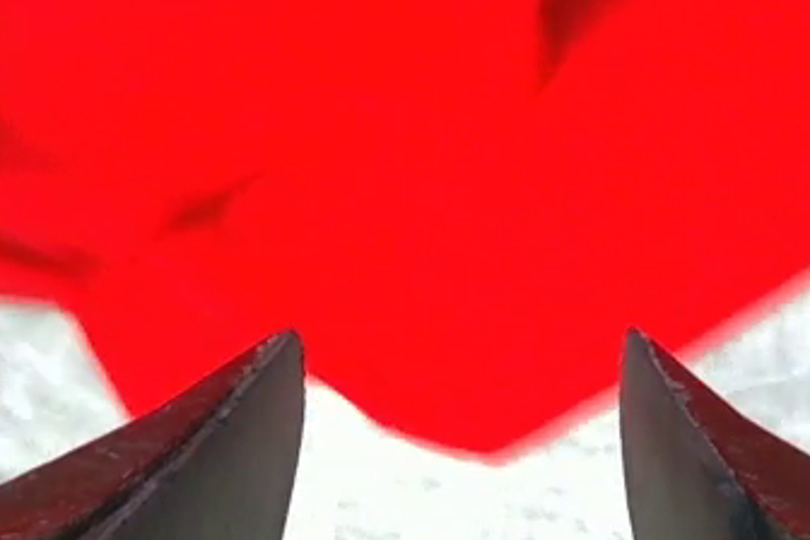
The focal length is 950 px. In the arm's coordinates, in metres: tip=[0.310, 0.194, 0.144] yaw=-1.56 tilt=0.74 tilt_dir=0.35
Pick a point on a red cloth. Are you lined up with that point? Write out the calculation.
Red cloth: at (459, 22)
Spot straight below the gripper: (616, 218)
Error right in the picture ≈ -0.048 m
Error up in the picture ≈ 0.058 m
Picture right, in the arm's axes = (cos(yaw), sin(yaw)) = (cos(-1.56), sin(-1.56)) = (0.011, -1.000)
Picture up, in the arm's axes = (-sin(yaw), cos(yaw)) = (1.000, 0.011)
Move = error right × picture right + error up × picture up = -0.048 × (0.011, -1.000) + 0.058 × (1.000, 0.011) = (0.057, 0.049) m
Goal = tip + move = (0.310, 0.194) + (0.057, 0.049) = (0.367, 0.243) m
Length of the move = √(0.057² + 0.049²) = 0.075 m
Lined up (within 0.02 m)? 0.075 ≥ 0.02, so no
